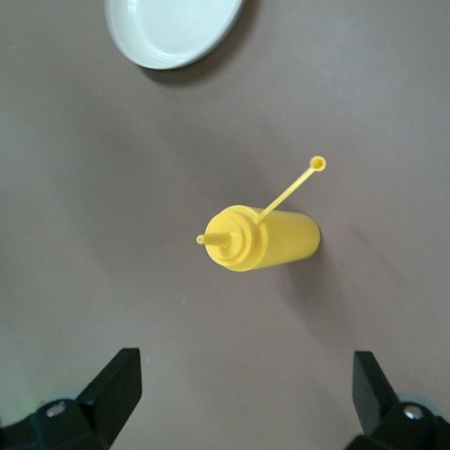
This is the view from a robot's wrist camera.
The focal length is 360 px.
Input: please estimate depth for the yellow squeeze bottle
Use cm. Number only.
Output: 24.5
Input: From the hand camera, give the yellow squeeze bottle's vertical offset from the gripper centerline. Use cm. Number only. Count down as positive.
Output: -4.2
Input: How far must I translate sideways so my jaws align with the yellow squeeze bottle in cm? Number only. Use signs: + is right.
Output: -0.7
